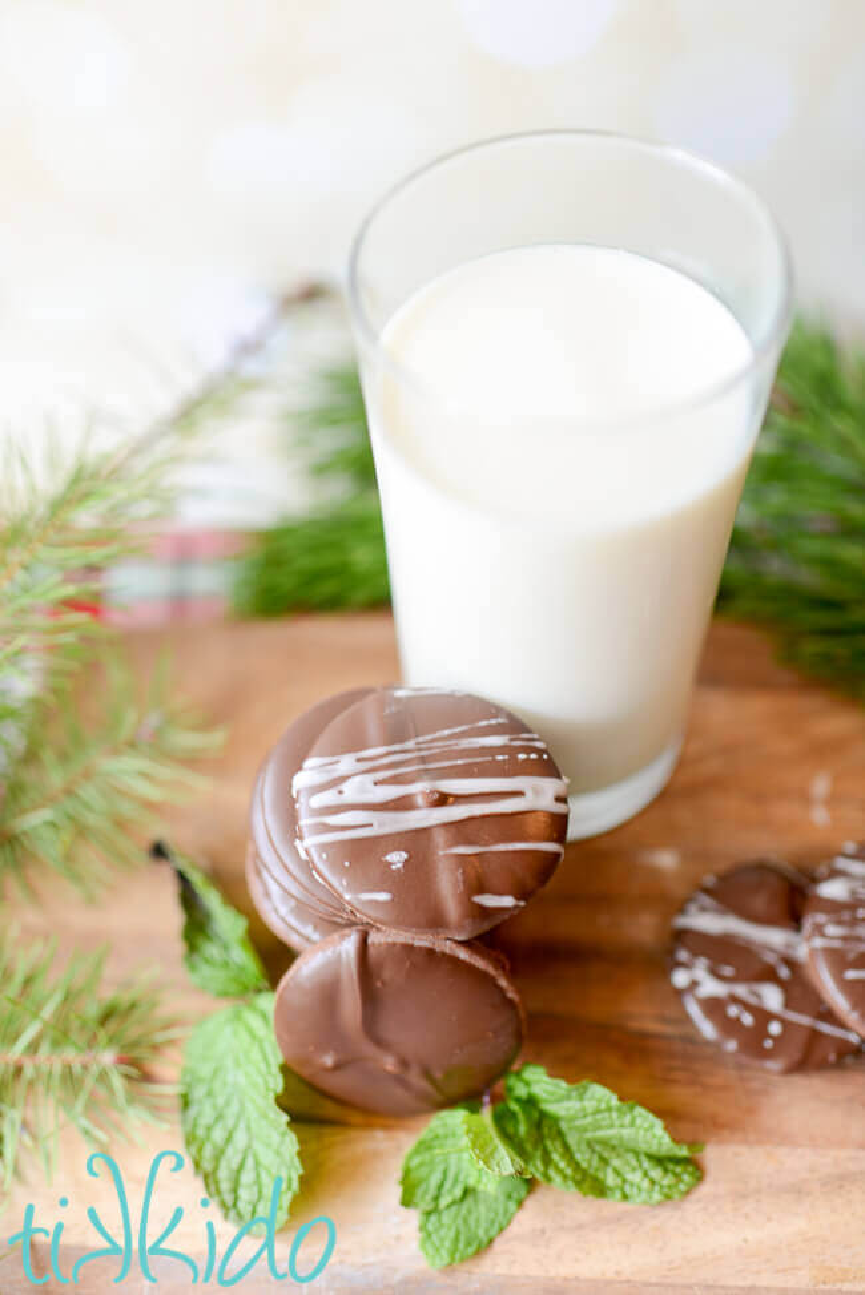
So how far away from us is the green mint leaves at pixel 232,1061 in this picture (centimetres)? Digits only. 37.0
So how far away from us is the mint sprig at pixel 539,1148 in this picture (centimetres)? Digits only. 35.8
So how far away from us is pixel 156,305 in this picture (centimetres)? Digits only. 50.5
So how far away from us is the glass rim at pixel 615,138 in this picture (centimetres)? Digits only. 36.0
